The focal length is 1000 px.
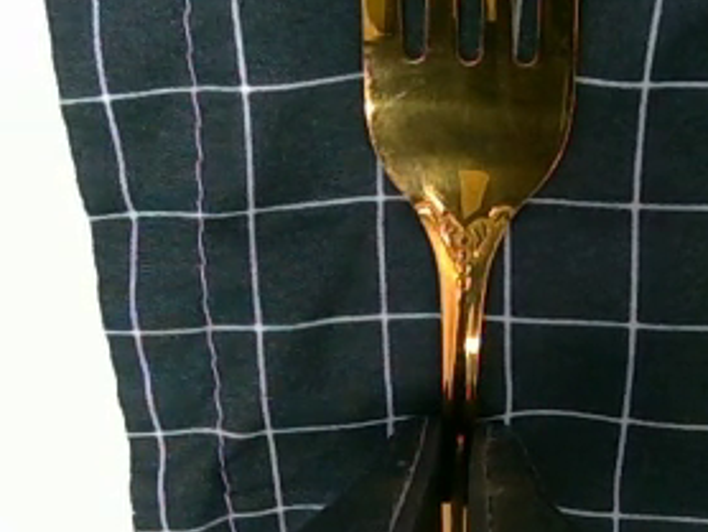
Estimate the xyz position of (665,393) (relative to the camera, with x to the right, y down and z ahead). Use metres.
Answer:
(0.043, 0.018, 0.133)

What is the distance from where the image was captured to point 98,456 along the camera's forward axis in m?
0.157

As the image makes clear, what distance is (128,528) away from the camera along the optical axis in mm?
161

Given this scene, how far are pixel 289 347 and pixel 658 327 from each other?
0.050 metres

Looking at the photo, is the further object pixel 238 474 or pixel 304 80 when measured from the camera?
pixel 238 474

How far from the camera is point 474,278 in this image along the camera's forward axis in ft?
0.430

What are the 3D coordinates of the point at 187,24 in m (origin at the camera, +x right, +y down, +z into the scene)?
(-0.020, -0.029, 0.126)

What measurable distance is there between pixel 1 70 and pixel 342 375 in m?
0.059

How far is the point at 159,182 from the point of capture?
0.134 metres

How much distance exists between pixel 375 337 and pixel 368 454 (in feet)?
0.059

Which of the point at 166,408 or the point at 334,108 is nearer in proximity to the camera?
the point at 334,108

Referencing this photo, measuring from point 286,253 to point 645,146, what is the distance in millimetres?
49

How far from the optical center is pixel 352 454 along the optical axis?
0.142 metres

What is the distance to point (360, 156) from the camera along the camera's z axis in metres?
0.128

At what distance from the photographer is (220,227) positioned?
13.5 cm

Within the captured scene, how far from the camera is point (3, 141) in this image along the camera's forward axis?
141 millimetres

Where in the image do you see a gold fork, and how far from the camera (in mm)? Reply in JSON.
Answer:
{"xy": [462, 85], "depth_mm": 123}
